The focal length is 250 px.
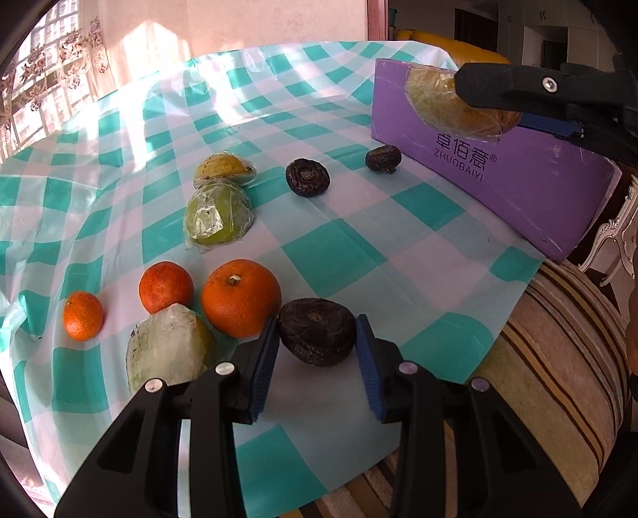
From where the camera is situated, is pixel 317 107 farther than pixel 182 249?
Yes

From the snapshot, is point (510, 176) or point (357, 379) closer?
point (357, 379)

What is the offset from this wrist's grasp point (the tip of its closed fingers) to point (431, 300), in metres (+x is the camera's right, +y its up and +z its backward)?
(0.074, 0.010, -0.015)

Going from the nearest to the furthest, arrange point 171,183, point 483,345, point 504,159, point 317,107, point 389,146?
point 483,345 → point 504,159 → point 389,146 → point 171,183 → point 317,107

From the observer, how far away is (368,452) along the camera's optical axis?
0.089 metres

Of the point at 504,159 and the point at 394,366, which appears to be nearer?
the point at 394,366

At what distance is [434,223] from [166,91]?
0.605 meters

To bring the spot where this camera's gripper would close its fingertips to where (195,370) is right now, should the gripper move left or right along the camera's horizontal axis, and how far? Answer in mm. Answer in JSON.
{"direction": "left", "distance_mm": 54}

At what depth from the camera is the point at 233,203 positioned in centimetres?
18.0

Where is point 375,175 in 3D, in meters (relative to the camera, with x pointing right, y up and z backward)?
(0.060, 0.091, -0.243)

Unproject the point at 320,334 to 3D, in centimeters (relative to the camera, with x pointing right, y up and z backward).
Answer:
(0.1, -3.3, -10.9)

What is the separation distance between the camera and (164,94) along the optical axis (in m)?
0.381

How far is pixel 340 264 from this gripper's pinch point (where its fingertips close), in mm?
53

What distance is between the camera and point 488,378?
3.87 inches

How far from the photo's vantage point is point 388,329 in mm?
136

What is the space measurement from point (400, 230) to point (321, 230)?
64 mm

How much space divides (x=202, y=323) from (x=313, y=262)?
87 millimetres

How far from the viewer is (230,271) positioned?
12.4 cm

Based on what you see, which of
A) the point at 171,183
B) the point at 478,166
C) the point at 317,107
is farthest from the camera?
the point at 317,107

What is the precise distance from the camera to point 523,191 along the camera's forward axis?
0.157 metres

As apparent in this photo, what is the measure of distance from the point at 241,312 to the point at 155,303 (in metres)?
0.062

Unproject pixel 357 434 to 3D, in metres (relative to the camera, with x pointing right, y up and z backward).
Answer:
(0.019, -0.084, -0.097)

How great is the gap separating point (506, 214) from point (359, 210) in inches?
6.01

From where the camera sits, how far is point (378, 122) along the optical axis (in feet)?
0.936

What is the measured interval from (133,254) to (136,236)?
0.096ft

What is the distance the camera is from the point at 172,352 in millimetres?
96

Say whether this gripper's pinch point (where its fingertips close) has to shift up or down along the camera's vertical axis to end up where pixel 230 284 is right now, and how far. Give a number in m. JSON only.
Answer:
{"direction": "up", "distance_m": 0.023}
